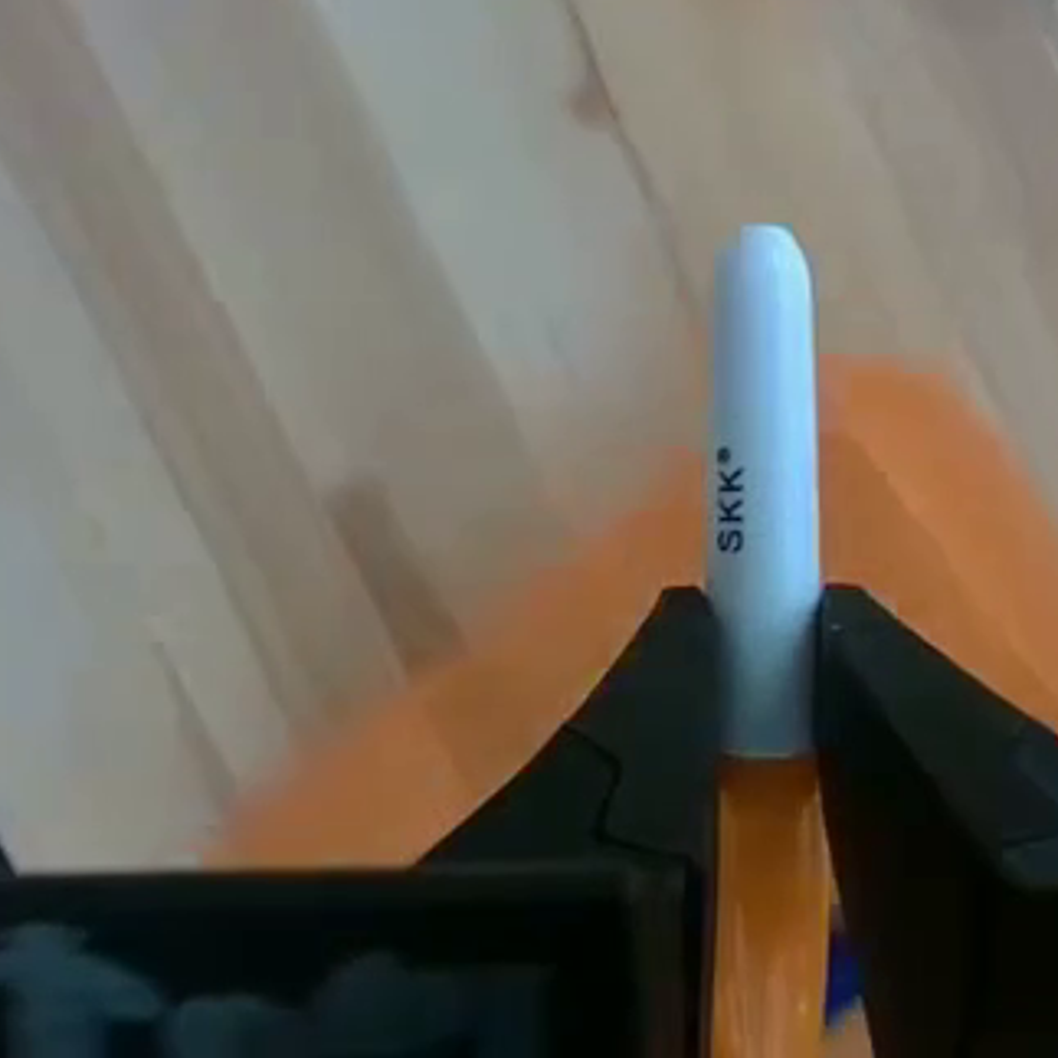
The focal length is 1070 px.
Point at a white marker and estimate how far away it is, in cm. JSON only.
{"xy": [758, 548], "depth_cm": 10.2}
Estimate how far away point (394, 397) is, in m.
0.22
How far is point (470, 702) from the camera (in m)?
0.22
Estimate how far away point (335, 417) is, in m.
0.22
